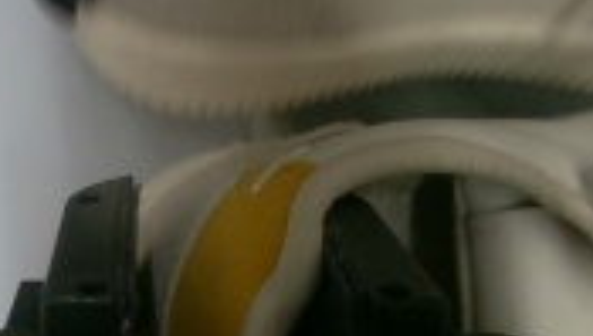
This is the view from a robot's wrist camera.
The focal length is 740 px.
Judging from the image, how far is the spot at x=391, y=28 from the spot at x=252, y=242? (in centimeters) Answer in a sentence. Measured in 3D, the distance from the spot at x=391, y=28 to the spot at x=252, y=242 is 4.4 cm.
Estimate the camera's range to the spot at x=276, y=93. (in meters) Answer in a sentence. In camera coordinates, the spot at x=276, y=93 has a depth of 0.107 m.
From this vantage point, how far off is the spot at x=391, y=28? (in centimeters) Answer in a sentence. The spot at x=391, y=28 is at a depth of 11.5 cm.
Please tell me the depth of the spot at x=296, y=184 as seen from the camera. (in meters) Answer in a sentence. The z-distance from the camera to the spot at x=296, y=184 is 0.092 m.
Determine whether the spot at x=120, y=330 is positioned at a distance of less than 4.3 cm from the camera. No.
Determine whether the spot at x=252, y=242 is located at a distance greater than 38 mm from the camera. Yes.
